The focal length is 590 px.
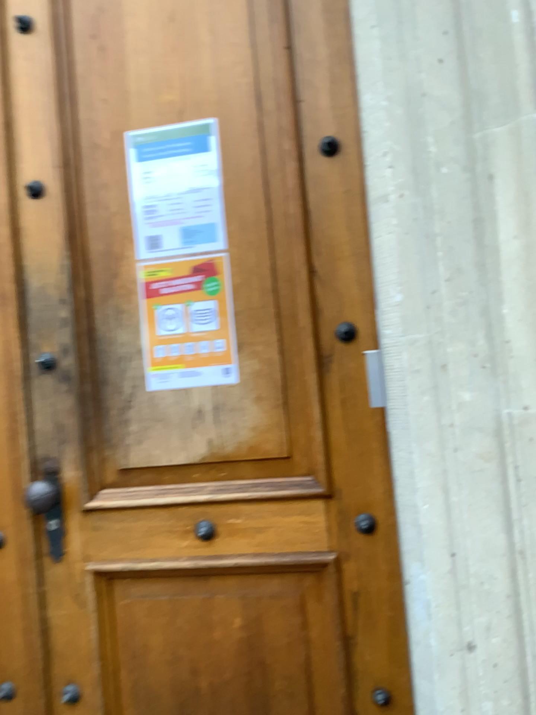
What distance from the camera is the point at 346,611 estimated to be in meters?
1.26

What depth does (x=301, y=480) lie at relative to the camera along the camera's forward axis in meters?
1.29

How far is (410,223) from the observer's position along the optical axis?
2.89ft

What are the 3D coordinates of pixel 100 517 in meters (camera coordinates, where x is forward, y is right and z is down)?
(1.37, -0.38, 0.39)

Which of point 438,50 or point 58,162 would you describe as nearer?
point 438,50

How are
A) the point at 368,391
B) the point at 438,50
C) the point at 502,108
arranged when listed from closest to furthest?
the point at 502,108 < the point at 438,50 < the point at 368,391

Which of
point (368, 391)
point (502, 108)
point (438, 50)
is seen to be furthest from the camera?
point (368, 391)

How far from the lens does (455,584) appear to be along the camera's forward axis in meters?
0.85

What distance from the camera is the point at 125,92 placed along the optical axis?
140 cm

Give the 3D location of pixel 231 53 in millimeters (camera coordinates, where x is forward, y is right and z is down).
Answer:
(1349, -80, -678)

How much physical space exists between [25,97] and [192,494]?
1025mm

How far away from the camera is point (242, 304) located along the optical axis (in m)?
1.33

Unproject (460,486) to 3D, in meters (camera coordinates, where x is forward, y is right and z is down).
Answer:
(0.85, 0.28, 0.20)

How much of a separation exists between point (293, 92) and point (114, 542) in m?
1.09

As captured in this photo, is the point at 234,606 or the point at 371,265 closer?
the point at 371,265

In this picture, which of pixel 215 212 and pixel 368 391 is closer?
pixel 368 391

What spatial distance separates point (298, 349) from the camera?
131 cm

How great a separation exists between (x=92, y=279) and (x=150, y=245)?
0.17m

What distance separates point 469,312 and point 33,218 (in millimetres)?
1051

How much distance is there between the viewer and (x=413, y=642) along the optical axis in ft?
2.91

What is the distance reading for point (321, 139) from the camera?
1.29 m

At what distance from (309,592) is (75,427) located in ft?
2.14

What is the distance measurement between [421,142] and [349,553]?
84cm
